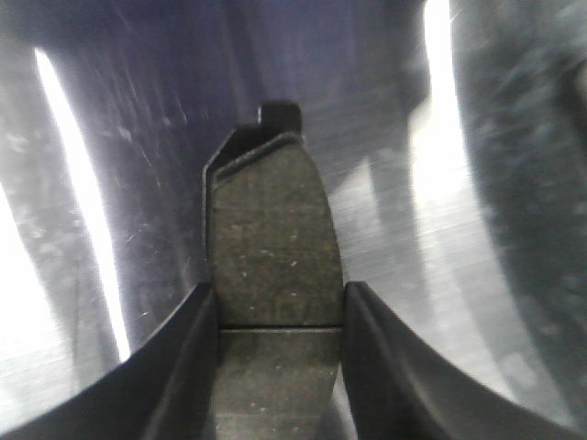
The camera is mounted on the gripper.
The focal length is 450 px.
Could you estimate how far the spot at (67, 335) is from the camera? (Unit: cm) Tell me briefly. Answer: The depth is 26.1 cm.
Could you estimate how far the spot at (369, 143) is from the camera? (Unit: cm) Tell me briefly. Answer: The depth is 30.8 cm.
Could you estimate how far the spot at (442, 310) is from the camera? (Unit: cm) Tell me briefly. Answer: The depth is 29.1 cm.
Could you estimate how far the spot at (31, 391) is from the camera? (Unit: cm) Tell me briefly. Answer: The depth is 25.3 cm.
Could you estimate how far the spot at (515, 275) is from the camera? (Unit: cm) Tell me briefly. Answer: The depth is 30.1 cm.
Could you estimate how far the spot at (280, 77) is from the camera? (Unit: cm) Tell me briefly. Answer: The depth is 30.9 cm.
